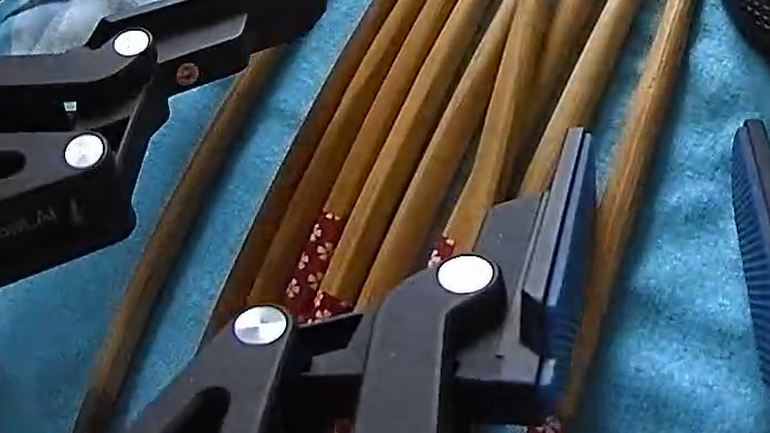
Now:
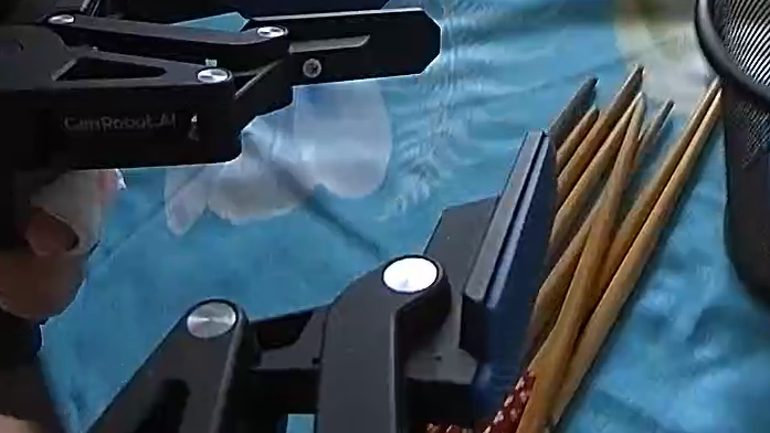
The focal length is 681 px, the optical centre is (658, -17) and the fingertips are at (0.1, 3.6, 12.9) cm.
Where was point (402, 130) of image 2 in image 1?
out of view
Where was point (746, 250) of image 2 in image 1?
[758, 14]
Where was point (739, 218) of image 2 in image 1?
out of view
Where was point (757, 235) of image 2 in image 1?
out of view
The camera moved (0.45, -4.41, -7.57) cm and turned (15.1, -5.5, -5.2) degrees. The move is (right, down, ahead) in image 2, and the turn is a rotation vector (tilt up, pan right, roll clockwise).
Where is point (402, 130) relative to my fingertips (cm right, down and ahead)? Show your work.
Match in image 1: out of view, so can't triangulate
Estimated depth: about 28.2 cm
Right of the camera: about -11.4 cm
Down from the camera: about 6.6 cm
Offset = (right, down, depth) - fingertips = (-11.4, 6.6, 28.2) - (0.1, 3.6, 12.9) = (-11.5, 3.0, 15.3) cm
Between the fingers? no
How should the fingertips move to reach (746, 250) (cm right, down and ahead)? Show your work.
Match in image 1: (758, 14)
Lens distortion: noticeable, but triangulation still works here
Corrected for the turn = (758, 14) rotated by (-15.1, 5.5, 5.2) degrees = (821, 216)
Disparity in x = 821 - 746 = 75 px
Pixels from centre = 821 - 658 = 163 px
Depth = (focal length * move right - pixels from centre * move ahead) / disparity = (681 * 0.45 - 163 * (-7.57)) / 75 = (306.45 - (-1233.91)) / 75 = 1540.36 / 75 = 20.5 cm
Right of the camera: about 2.8 cm
Down from the camera: about 8.6 cm
Offset = (right, down, depth) - fingertips = (2.8, 8.6, 20.5) - (0.1, 3.6, 12.9) = (2.7, 5.0, 7.6) cm
Between the fingers? no
